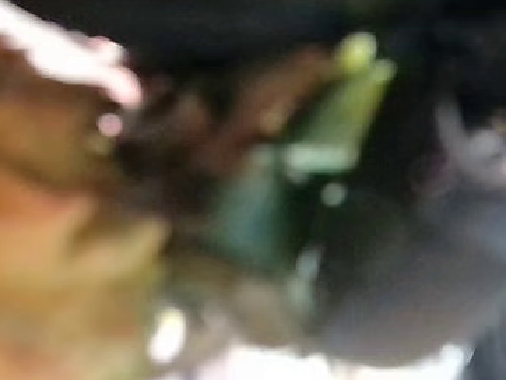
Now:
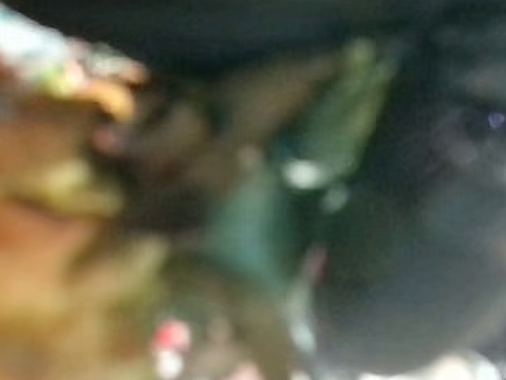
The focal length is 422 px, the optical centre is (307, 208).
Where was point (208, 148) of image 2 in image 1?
moved
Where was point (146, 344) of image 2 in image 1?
moved
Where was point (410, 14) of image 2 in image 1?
on the gripper
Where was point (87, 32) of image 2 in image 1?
on the gripper
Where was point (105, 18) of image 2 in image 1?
on the gripper
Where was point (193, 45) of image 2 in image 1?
on the gripper
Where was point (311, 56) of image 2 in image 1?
on the gripper
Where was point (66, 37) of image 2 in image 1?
on the gripper
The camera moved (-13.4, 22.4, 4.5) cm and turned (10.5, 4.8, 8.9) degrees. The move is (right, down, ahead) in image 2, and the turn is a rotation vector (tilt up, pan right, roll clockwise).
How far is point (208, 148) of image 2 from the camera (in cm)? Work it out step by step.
Same point in image 1: it moved, so can't triangulate
Depth by eye ≈ 7.6 cm
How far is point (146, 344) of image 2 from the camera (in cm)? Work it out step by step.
Same point in image 1: it moved, so can't triangulate
Depth by eye ≈ 7.2 cm
